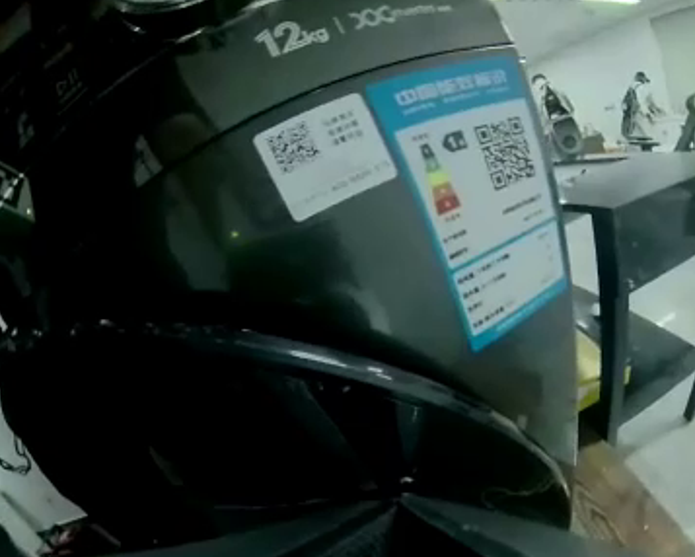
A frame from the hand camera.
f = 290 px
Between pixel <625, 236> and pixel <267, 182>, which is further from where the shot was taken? pixel <625, 236>
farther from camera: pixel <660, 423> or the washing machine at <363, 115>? pixel <660, 423>
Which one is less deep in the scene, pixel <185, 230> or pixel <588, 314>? pixel <185, 230>
